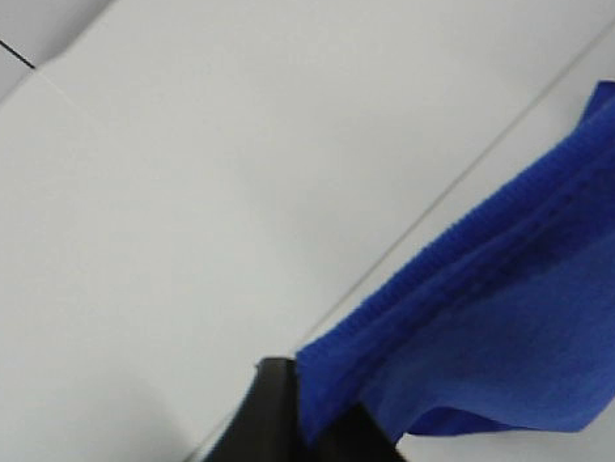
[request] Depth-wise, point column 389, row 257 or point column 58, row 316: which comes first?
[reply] The nearer one is point column 389, row 257.
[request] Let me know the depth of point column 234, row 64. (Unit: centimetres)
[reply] Close to 70.8 cm.
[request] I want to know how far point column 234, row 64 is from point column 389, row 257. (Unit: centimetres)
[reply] Just about 29.6 cm.
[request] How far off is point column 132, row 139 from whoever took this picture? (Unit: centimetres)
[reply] Depth: 72.6 cm.
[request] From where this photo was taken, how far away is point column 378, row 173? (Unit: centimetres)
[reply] Its depth is about 59.0 cm.
